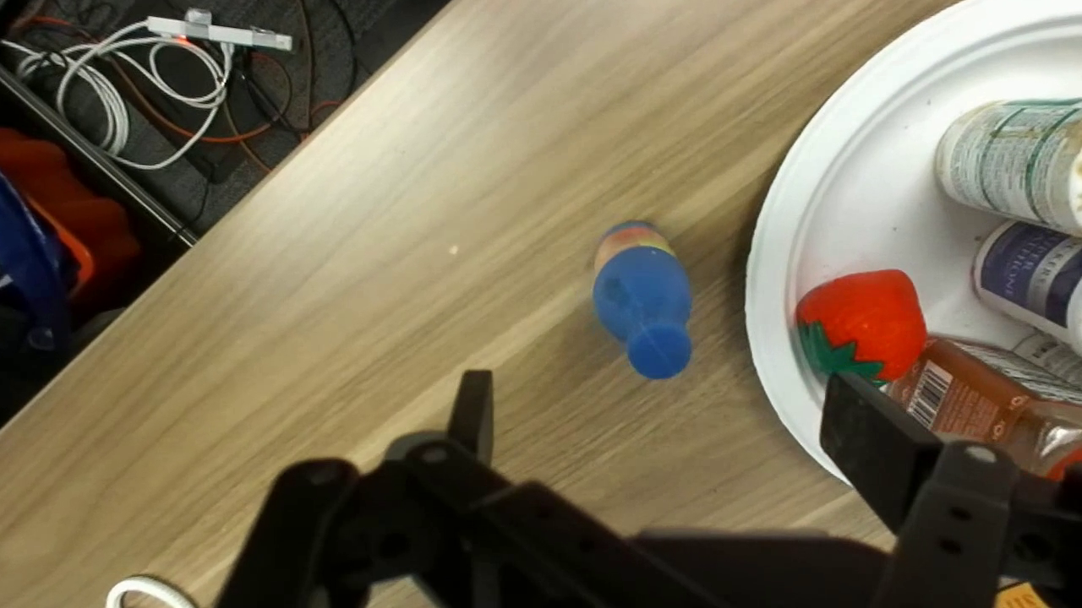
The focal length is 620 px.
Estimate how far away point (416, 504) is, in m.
0.110
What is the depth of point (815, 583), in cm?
8.6
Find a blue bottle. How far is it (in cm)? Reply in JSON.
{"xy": [640, 279], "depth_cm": 19.3}
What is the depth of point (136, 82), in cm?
133.6
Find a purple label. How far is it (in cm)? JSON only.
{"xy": [1031, 271], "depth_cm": 22.3}
